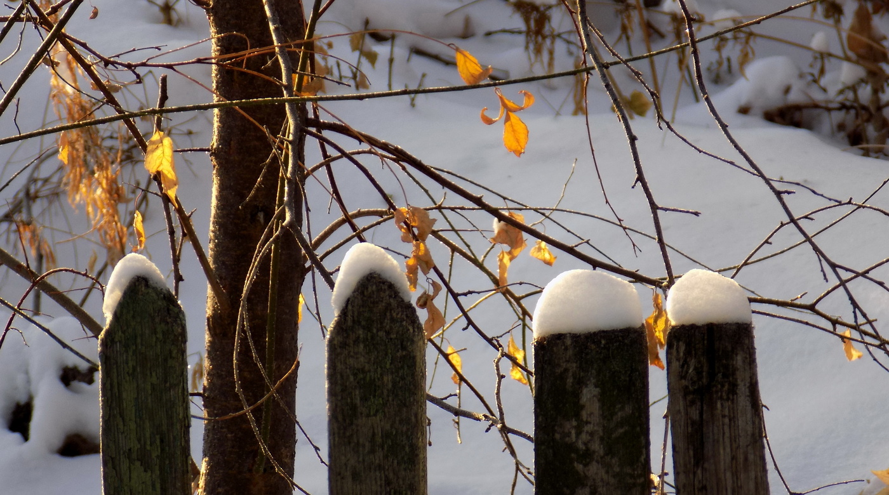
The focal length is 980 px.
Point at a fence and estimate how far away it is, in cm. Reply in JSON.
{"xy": [393, 401], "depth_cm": 91.8}
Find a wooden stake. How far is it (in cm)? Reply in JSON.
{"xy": [145, 394], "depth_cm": 94.6}
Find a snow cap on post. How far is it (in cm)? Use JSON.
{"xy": [586, 304], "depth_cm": 91.2}
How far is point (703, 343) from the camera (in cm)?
91.3
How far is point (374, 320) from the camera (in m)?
0.922
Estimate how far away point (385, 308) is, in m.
0.924
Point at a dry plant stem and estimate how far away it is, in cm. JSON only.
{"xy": [480, 201], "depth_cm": 117.3}
